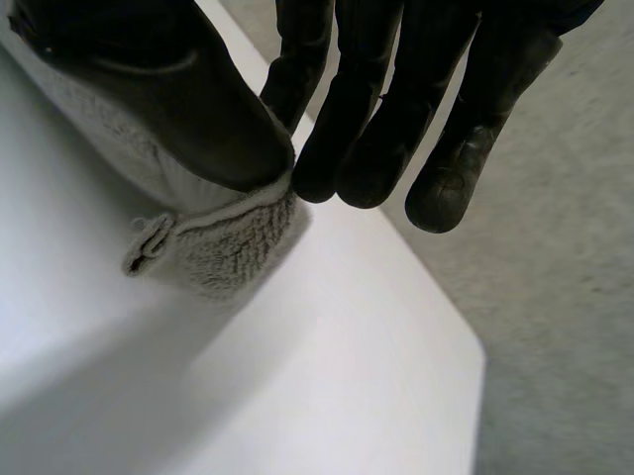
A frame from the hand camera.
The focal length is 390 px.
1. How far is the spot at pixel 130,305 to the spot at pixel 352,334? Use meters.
approx. 0.248 metres
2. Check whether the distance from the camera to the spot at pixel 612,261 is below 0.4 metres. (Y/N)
N
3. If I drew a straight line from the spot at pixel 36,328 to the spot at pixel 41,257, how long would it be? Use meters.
approx. 0.048 metres
